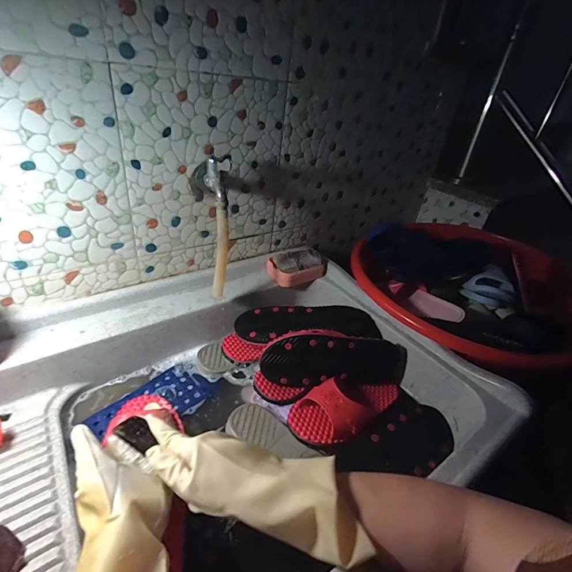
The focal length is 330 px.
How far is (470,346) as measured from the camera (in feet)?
1.906

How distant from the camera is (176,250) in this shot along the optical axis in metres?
0.640

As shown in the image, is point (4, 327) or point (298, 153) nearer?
point (4, 327)

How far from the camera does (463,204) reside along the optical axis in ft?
3.164

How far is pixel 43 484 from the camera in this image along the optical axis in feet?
1.326

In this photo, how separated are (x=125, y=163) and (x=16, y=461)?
0.436 meters

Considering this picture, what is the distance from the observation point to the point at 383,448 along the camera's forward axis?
1.710ft

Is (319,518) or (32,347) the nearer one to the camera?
(319,518)

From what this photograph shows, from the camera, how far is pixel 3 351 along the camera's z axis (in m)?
0.498

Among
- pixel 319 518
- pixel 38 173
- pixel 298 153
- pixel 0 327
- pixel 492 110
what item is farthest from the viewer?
pixel 492 110

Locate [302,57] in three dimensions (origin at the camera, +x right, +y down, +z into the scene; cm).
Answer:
(2.9, -40.1, 58.0)

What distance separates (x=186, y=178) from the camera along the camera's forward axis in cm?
57.8

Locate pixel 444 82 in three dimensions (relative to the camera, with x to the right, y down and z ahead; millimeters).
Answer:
(392, -503, 813)

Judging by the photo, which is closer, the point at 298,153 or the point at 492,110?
the point at 298,153

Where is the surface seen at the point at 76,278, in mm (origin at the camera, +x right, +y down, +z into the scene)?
(-355, -13, 558)

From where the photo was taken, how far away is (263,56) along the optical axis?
0.541 meters

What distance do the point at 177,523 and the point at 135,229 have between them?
439mm

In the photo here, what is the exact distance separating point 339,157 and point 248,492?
68.5 centimetres

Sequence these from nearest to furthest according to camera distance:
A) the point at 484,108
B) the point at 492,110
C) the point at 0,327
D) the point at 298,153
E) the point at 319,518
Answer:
1. the point at 319,518
2. the point at 0,327
3. the point at 298,153
4. the point at 492,110
5. the point at 484,108

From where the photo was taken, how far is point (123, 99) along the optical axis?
466 mm

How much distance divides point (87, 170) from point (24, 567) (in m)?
0.479

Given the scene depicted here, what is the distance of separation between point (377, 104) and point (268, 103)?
307 millimetres

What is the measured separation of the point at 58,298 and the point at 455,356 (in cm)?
69.0
